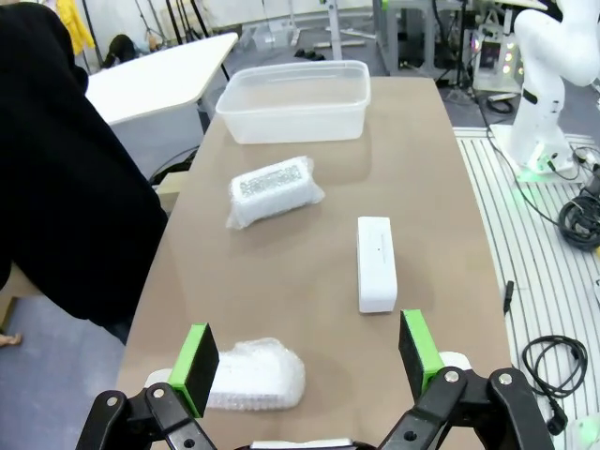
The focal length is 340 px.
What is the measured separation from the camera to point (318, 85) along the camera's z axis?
799mm

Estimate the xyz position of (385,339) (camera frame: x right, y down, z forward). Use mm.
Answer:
(116, 153, 452)

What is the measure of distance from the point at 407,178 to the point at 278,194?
25.0cm

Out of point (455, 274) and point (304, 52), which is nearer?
point (455, 274)

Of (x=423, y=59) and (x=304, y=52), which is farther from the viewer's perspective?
(x=304, y=52)

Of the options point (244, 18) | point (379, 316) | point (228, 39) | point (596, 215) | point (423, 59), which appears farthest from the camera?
point (244, 18)

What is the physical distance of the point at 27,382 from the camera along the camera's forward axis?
139.3 cm

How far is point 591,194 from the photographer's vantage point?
65.2 centimetres

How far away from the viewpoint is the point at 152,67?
47.96 inches

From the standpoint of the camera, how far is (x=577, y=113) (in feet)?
6.500

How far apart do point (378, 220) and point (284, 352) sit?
0.763 ft

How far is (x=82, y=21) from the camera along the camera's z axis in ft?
10.200

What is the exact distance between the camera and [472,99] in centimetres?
218.6

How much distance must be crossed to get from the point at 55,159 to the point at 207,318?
1.161ft

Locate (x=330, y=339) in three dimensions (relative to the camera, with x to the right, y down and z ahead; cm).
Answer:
(3.9, 15.4, 46.4)

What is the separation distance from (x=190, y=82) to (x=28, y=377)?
1.901m

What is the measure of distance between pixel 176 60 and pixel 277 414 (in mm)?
1325

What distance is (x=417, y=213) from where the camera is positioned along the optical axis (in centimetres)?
57.7

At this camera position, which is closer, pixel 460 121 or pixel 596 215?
pixel 596 215

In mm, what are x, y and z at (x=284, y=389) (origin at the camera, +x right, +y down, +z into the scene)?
(-21, 182, 361)

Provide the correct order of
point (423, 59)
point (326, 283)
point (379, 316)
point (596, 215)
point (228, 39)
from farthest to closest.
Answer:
point (423, 59) > point (228, 39) > point (596, 215) > point (326, 283) > point (379, 316)

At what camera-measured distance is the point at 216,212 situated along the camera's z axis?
0.643 meters

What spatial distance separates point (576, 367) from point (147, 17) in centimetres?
501.1
